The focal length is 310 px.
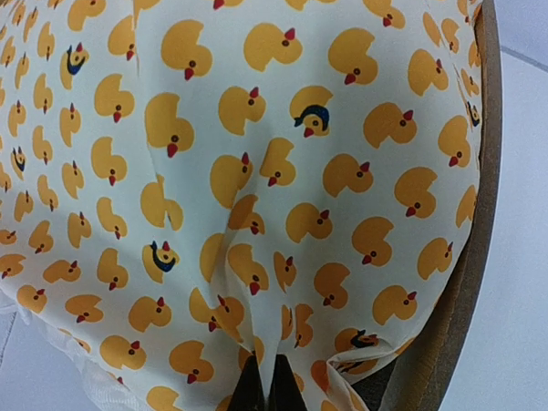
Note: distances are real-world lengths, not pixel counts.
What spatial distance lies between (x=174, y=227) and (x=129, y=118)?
2.14 inches

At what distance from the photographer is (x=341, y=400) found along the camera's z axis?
0.091 m

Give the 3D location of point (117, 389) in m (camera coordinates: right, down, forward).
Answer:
(-0.084, 0.099, 0.134)

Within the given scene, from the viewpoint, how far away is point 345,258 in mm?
116

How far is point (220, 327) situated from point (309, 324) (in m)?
0.035

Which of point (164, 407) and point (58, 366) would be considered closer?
point (164, 407)

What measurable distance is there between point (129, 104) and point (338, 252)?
4.32 inches

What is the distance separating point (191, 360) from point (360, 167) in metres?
0.103

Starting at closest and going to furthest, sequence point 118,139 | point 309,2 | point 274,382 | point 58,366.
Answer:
1. point 274,382
2. point 309,2
3. point 118,139
4. point 58,366

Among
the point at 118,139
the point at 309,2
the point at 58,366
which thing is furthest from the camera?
the point at 58,366

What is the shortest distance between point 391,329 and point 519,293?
171 mm

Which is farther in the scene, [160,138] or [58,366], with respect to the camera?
[58,366]

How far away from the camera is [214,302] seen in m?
0.115

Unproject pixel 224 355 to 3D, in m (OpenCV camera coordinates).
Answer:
(-0.019, 0.060, 0.114)

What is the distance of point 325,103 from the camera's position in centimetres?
11.3

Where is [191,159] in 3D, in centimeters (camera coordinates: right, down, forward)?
(-3.1, -1.7, 11.5)

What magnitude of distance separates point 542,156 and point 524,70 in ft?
0.332

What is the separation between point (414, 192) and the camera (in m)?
0.109

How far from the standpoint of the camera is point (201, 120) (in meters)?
0.113

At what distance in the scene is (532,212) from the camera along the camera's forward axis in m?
0.201

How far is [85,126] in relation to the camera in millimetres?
133

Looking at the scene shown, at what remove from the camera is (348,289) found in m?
0.114
